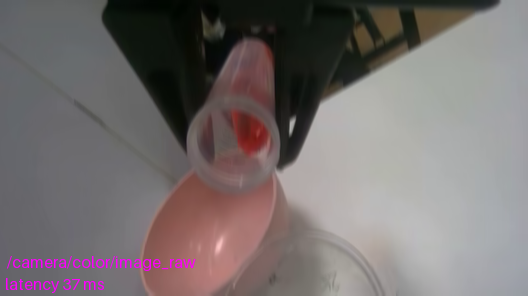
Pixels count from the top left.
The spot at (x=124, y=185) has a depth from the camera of 35.8 centimetres.
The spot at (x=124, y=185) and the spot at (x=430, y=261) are 35.1 centimetres apart.
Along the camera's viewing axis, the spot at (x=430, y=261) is 19.0 centimetres out.
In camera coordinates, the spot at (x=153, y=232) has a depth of 27.1 centimetres.
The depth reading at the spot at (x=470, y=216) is 19.5 centimetres.
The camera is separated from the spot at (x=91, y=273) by 26.3 centimetres.
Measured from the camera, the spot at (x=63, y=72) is 35.8 centimetres away.
